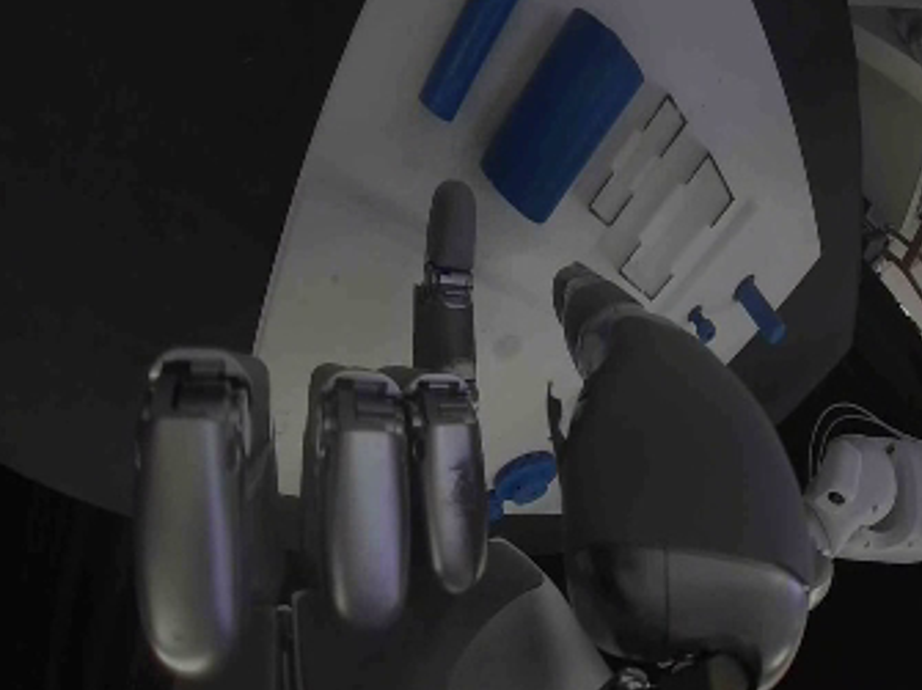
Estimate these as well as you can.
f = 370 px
Could a parallel gripper set to 0.5 inches close around the thick blue cylinder at pixel (587, 78)? No.
Find the distance between the thinner blue cylinder at pixel (749, 292) and the camera. I need it in inches. Tell me briefly. Roughly 9.1 inches from the viewpoint.
For the log: distance between the thick blue cylinder at pixel (587, 78) and the thinner blue cylinder at pixel (749, 292), in inches? Tell me briefly. Estimated: 8.2 inches.
